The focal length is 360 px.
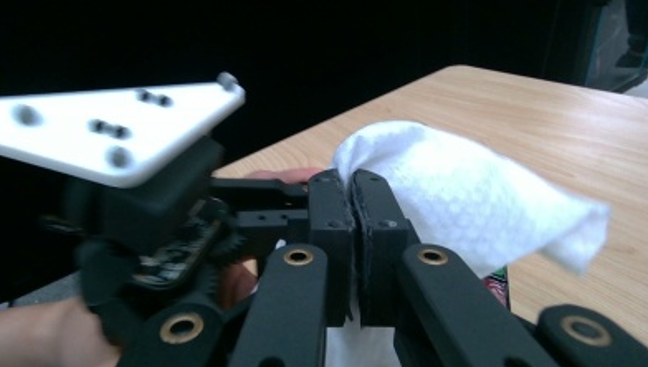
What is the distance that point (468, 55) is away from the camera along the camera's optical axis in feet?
4.565

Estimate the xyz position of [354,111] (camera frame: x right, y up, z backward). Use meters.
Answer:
(0.046, 0.108, -0.542)

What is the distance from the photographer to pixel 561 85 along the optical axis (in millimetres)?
486

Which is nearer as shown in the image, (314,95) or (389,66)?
(314,95)

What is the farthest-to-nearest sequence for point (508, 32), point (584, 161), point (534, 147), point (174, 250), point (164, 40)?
point (508, 32), point (164, 40), point (534, 147), point (584, 161), point (174, 250)

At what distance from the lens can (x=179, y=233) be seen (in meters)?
0.136

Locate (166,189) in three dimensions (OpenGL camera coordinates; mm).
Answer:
(-48, -2, -107)

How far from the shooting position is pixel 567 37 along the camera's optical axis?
118.4 cm

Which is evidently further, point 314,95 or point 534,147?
point 314,95

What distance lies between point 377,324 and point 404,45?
1.384 m

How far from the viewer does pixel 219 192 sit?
16.3cm

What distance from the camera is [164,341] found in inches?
2.03

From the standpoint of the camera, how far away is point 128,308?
0.117 m

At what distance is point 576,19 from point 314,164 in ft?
3.931

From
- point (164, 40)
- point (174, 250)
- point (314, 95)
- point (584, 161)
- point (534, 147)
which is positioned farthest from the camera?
point (314, 95)

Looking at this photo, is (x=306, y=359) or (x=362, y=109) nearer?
(x=306, y=359)

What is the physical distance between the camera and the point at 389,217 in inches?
3.16

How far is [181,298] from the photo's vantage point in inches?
4.92

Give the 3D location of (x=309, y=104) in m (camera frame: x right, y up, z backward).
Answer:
(-0.046, 0.252, -1.151)

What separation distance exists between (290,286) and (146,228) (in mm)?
66

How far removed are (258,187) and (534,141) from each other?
1.134ft

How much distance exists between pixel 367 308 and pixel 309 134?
1.432 feet

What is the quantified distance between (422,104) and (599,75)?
4.608 feet
